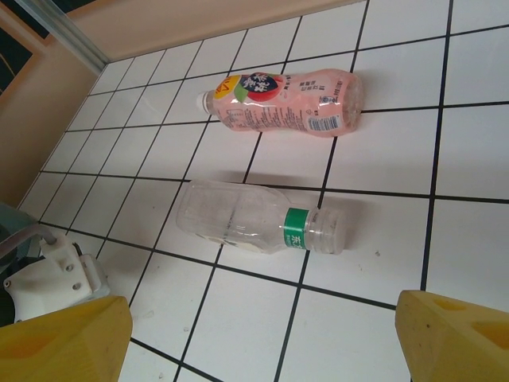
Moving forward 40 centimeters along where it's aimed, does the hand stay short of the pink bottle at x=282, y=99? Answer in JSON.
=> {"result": false}
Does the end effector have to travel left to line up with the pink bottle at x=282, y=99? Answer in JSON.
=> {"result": false}
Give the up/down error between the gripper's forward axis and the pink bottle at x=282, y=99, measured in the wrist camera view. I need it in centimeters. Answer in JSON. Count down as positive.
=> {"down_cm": -1.3}
